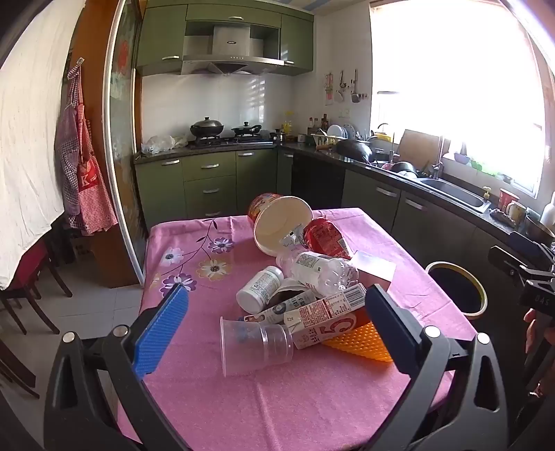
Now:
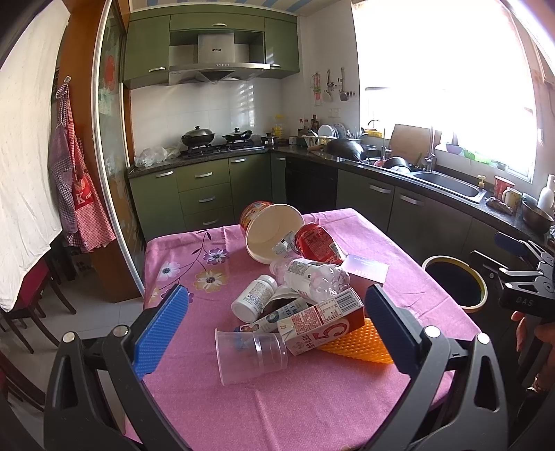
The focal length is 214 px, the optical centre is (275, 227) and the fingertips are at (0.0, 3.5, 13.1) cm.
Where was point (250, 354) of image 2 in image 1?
[253, 346]
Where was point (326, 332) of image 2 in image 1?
[333, 326]
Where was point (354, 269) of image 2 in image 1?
[363, 265]
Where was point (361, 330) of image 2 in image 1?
[367, 327]
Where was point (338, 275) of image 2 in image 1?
[347, 270]
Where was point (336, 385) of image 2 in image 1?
[339, 381]
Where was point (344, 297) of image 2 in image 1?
[353, 292]
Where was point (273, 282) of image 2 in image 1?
[280, 274]
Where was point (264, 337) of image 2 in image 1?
[270, 328]
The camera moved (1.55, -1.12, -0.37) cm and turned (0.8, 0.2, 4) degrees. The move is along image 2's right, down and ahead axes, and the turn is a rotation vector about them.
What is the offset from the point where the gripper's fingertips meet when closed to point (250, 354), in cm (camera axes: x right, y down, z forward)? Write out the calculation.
In image 1: (253, 346)
Lens distortion: too large to triangulate
Estimated depth ≈ 21.1 cm
Right of the camera ≈ -2.8 cm
Down from the camera ≈ 14.4 cm
Offset = (right, down, depth) - fingertips = (-2.8, 14.4, 21.1) - (0.0, 3.5, 13.1) = (-2.8, 10.9, 8.0) cm
Between the fingers? no
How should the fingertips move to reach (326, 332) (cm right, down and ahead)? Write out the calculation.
In image 1: (333, 326)
Lens distortion: too large to triangulate
Estimated depth ≈ 25.0 cm
Right of the camera ≈ 6.7 cm
Down from the camera ≈ 13.7 cm
Offset = (right, down, depth) - fingertips = (6.7, 13.7, 25.0) - (0.0, 3.5, 13.1) = (6.7, 10.2, 11.9) cm
Between the fingers? no
